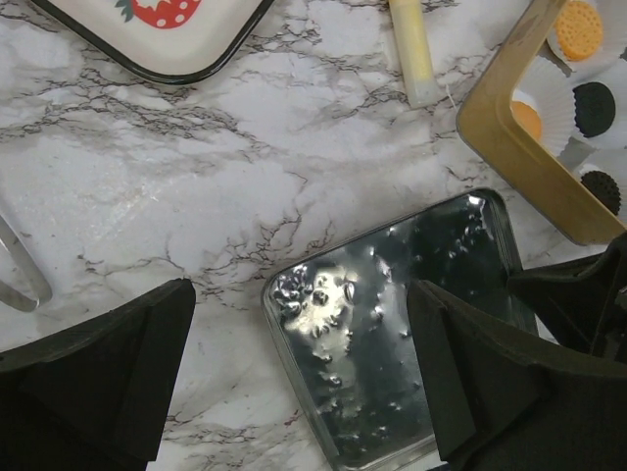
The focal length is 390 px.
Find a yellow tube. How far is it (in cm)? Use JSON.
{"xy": [412, 43], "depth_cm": 28.3}
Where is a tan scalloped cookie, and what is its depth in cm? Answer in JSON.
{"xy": [580, 24], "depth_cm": 31.7}
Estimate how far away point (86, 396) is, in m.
0.081
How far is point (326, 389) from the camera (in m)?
0.266
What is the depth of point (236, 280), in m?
0.271
